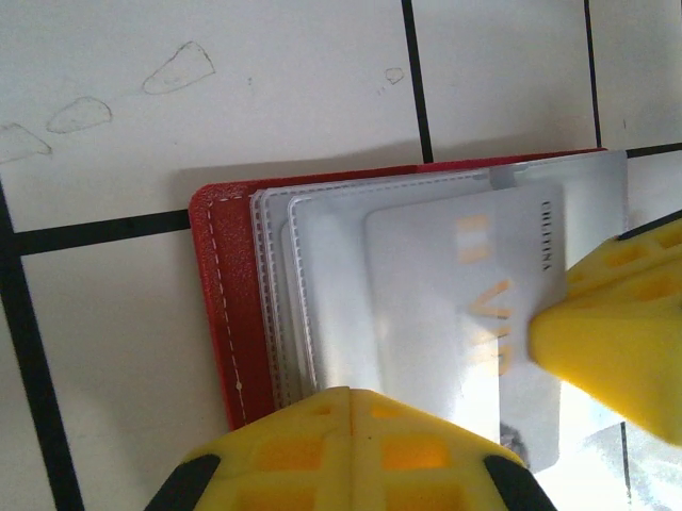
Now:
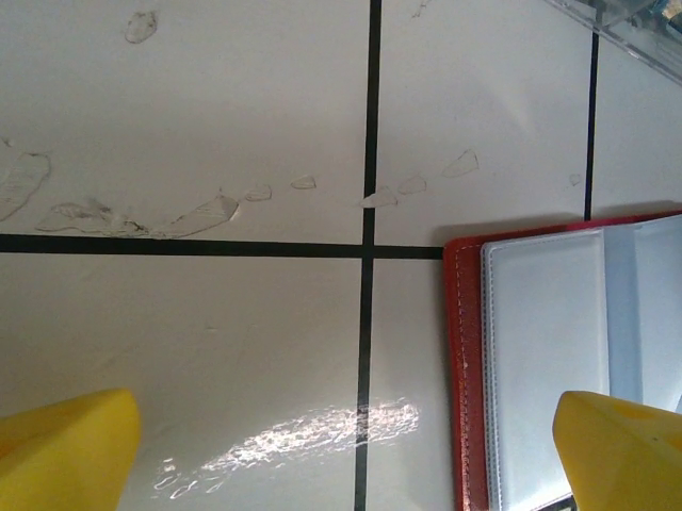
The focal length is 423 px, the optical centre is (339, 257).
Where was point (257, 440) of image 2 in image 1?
out of view
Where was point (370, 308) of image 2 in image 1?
[38, 342]
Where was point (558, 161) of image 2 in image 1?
[362, 50]
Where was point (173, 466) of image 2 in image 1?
out of view
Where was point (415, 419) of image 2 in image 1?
hidden
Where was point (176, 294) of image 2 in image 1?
out of view
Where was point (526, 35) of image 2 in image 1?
out of view
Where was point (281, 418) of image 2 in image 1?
out of view
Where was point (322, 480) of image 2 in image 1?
out of view
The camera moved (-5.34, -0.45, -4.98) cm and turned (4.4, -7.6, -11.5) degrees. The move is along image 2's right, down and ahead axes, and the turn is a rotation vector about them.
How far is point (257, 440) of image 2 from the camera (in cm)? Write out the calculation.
Same point in image 1: out of view, so can't triangulate
Depth ~ 11.3 cm
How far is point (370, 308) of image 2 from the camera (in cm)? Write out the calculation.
Same point in image 1: (38, 342)
Lens distortion: small
Corrected for the turn = (38, 342) rotated by (-4.4, 7.6, 11.5) degrees = (99, 315)
Shift in x = 99 - 370 = -271 px
Pixels from centre = 99 - 339 = -240 px
Depth = (focal length * move right - pixels from centre * move ahead) / shift = (423 * (-5.34) - (-240) * (-4.98)) / (-271) = (-2258.82 - 1195.2) / (-271) = -3454.02 / (-271) = 12.7 cm
